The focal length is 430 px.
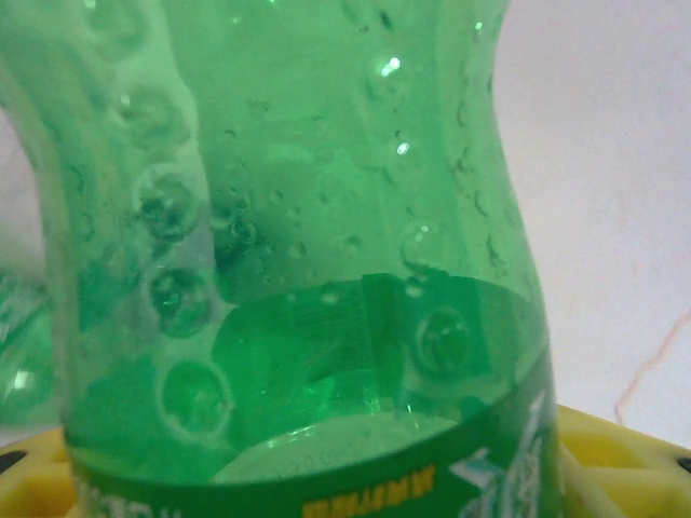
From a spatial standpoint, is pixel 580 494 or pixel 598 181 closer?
pixel 580 494

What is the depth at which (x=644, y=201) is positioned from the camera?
0.179 meters

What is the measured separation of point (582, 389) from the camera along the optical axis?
0.183 metres

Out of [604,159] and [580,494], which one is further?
[604,159]

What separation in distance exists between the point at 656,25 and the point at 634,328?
12.8 centimetres

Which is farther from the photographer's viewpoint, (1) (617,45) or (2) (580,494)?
(1) (617,45)

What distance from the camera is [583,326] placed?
0.183 meters

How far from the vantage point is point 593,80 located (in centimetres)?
18.1

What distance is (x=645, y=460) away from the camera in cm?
6.3

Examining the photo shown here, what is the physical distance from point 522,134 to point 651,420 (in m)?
0.135

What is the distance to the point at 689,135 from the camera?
176 mm

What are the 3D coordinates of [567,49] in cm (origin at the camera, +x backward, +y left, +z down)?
(-18.2, -9.7, -9.1)

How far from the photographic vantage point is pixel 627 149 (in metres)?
0.179

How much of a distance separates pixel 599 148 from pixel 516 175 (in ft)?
0.119

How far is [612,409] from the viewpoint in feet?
0.594

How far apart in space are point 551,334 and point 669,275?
0.054 meters

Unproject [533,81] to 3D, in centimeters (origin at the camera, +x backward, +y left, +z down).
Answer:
(-18.4, -8.3, -7.8)
